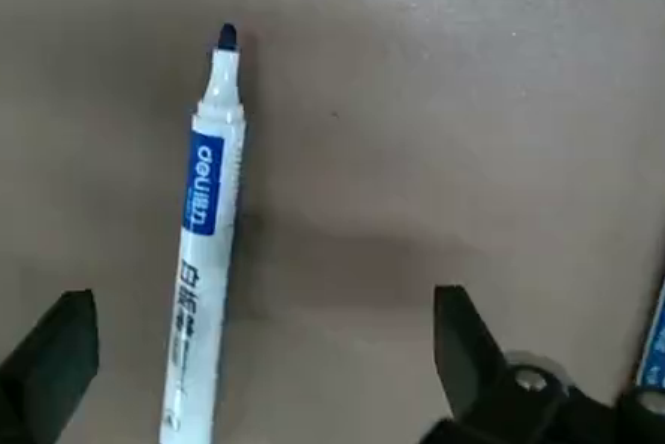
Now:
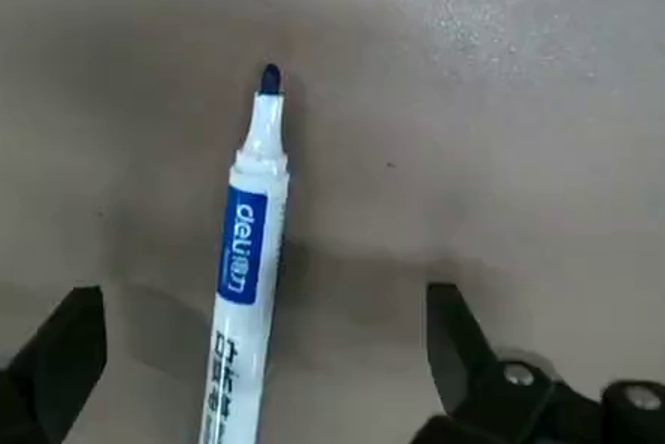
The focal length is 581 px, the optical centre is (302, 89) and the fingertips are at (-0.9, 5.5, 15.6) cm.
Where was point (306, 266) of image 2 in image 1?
[263, 226]
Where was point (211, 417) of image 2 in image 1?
[177, 337]
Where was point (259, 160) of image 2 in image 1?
[217, 107]
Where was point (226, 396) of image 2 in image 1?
[190, 317]
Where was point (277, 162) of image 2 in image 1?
[234, 109]
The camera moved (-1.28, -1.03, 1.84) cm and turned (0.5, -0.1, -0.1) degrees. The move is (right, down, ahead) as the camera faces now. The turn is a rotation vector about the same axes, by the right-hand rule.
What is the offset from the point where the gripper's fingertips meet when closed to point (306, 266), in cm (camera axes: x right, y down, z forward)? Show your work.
Match in image 1: (263, 226)
Lens distortion: small
With the camera's turn undone = (263, 226) rotated by (-0.5, 0.1, 0.1) degrees = (264, 231)
Disparity in x = 264 - 306 = -42 px
Pixels from centre = 264 - 302 = -38 px
Depth = (focal length * move right - pixels from centre * move ahead) / disparity = (581 * (-1.28) - (-38) * 1.84) / (-42) = (-743.68 - (-69.92)) / (-42) = -673.76 / (-42) = 16.0 cm
Right of the camera = (x - centre x) * depth / focal length = (306 - 302) * 16.0 / 581 = 0.1 cm
Down from the camera = (y - centre y) * depth / focal length = (266 - 89) * 16.0 / 581 = 4.9 cm
Offset = (right, down, depth) - fingertips = (0.1, 4.9, 16.0) - (-0.9, 5.5, 15.6) = (1.0, -0.6, 0.4) cm
Between the fingers? maybe
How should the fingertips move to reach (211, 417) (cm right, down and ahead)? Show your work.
Match in image 1: (177, 337)
Lens distortion: small
With the camera's turn undone = (177, 337) rotated by (-0.5, 0.1, 0.1) degrees = (177, 343)
Disparity in y = 343 - 417 = -74 px
Pixels from centre = 343 - 89 = 254 px
Depth = (focal length * move down - pixels from centre * move ahead) / disparity = (581 * (-1.03) - 254 * 1.84) / (-74) = (-598.43 - 467.36) / (-74) = -1065.79 / (-74) = 14.4 cm
Right of the camera = (x - centre x) * depth / focal length = (211 - 302) * 14.4 / 581 = -2.3 cm
Down from the camera = (y - centre y) * depth / focal length = (417 - 89) * 14.4 / 581 = 8.1 cm
Offset = (right, down, depth) - fingertips = (-2.3, 8.1, 14.4) - (-0.9, 5.5, 15.6) = (-1.4, 2.6, -1.2) cm
Between the fingers? no
